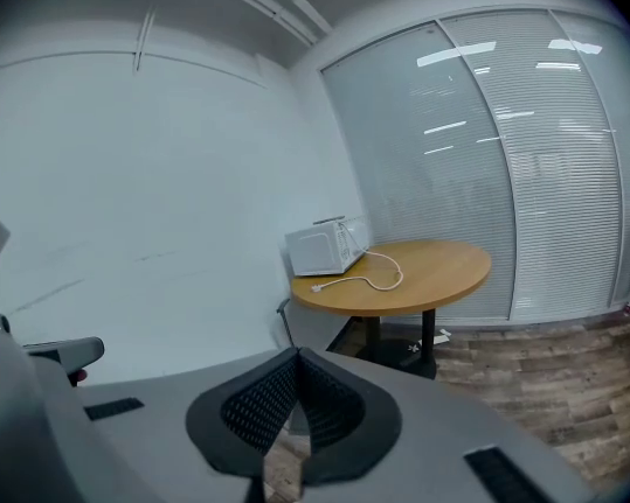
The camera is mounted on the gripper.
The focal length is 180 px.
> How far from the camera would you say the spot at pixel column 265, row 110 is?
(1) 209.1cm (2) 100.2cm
2
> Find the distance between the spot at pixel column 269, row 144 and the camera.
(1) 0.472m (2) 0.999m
2
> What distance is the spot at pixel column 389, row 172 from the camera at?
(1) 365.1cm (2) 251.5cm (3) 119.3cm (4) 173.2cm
3
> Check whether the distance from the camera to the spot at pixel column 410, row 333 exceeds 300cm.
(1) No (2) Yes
1
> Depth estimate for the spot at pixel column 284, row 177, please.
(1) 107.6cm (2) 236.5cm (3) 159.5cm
1
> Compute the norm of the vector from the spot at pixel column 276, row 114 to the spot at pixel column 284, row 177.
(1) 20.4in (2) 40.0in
1
